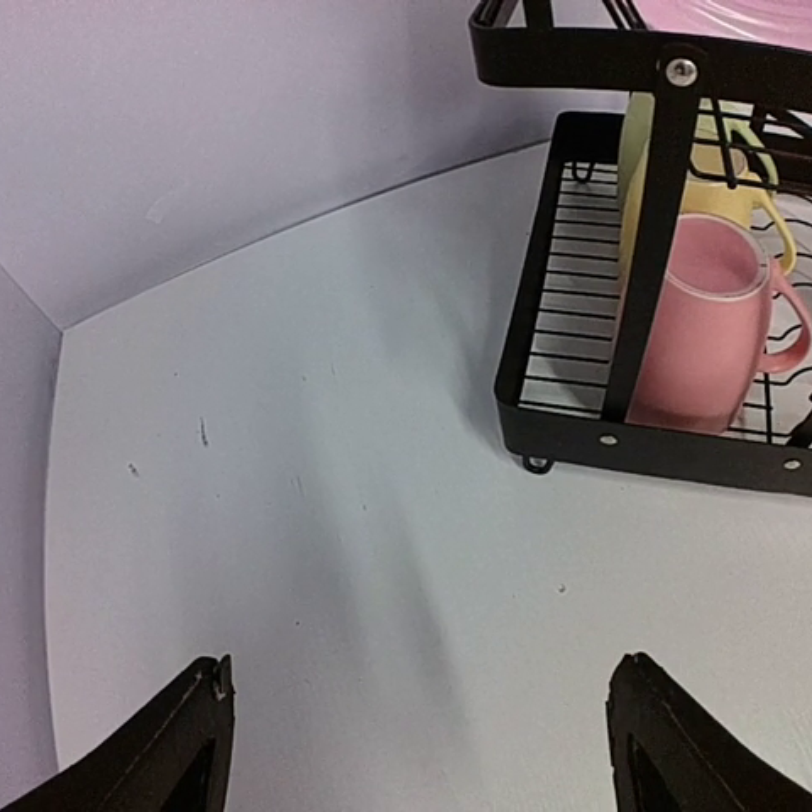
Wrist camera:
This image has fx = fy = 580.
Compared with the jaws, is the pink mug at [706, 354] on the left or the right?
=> right
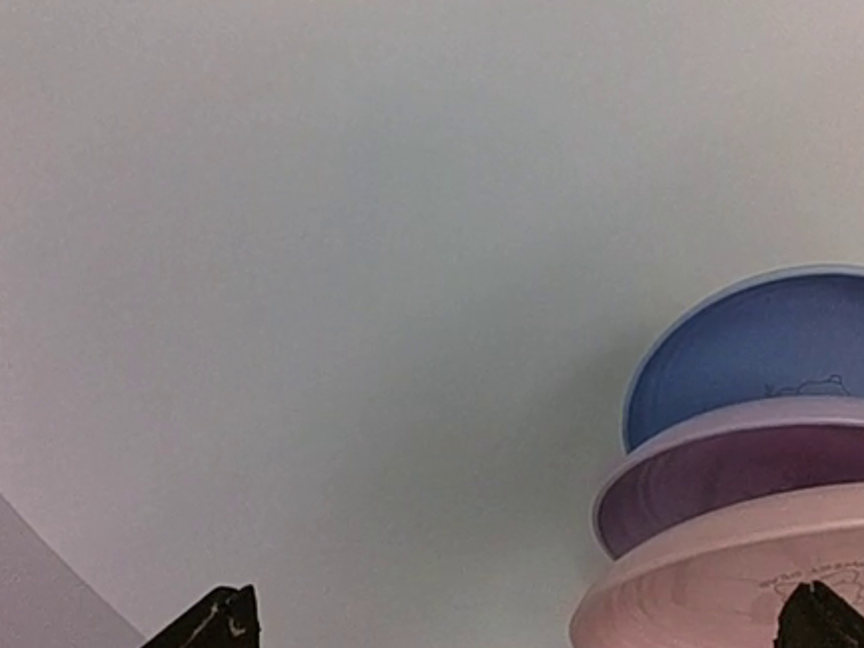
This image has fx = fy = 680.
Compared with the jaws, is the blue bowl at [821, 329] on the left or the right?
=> right
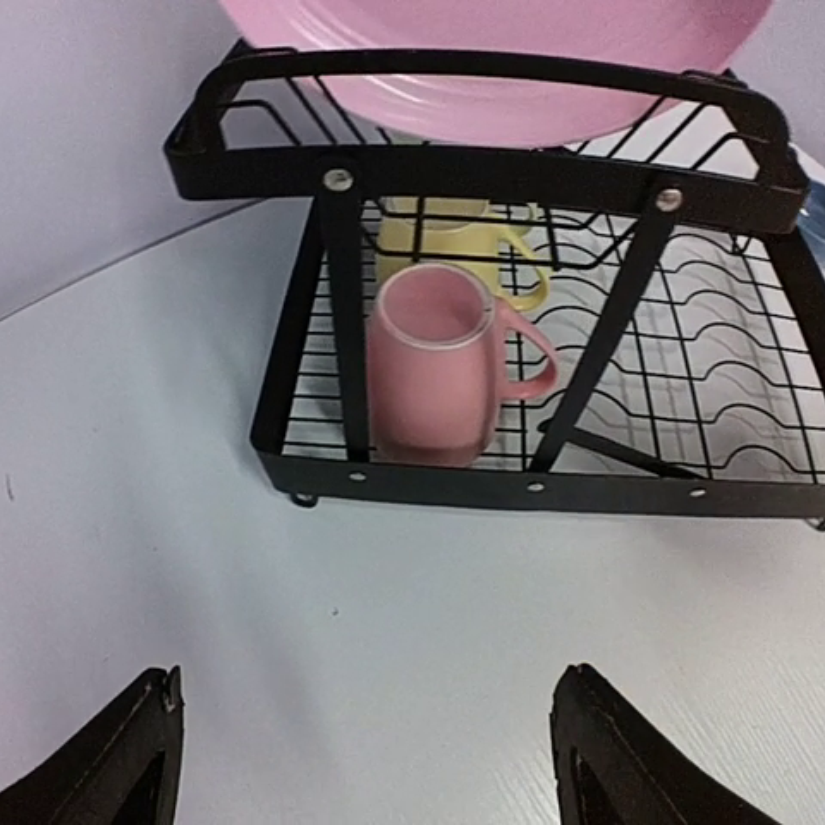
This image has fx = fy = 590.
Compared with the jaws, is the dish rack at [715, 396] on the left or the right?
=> right
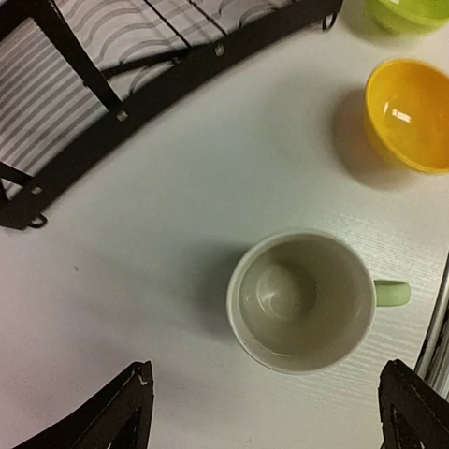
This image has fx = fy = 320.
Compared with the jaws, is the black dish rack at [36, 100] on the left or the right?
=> left
